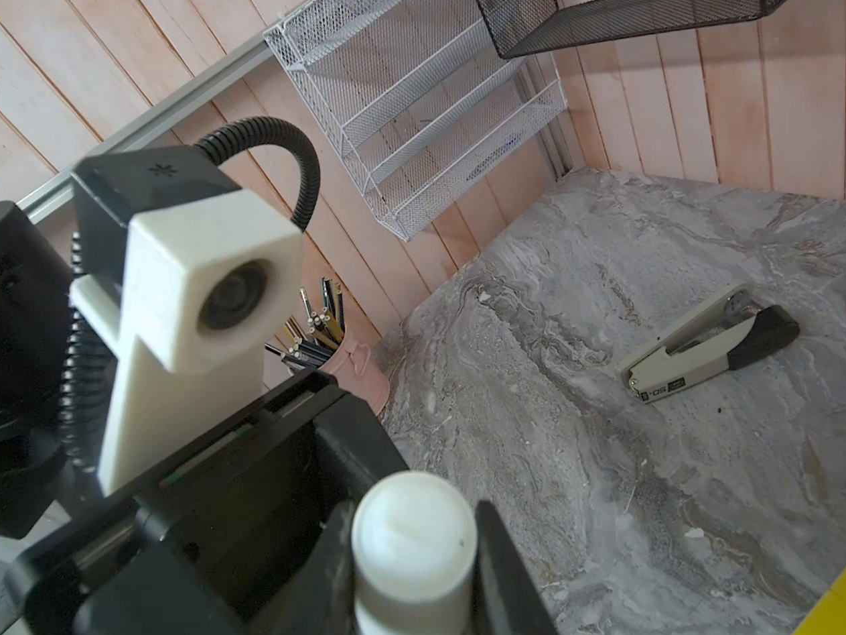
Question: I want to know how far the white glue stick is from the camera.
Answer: The depth is 7.8 cm.

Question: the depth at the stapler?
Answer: Around 41.0 cm.

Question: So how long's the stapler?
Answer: Roughly 14.3 cm.

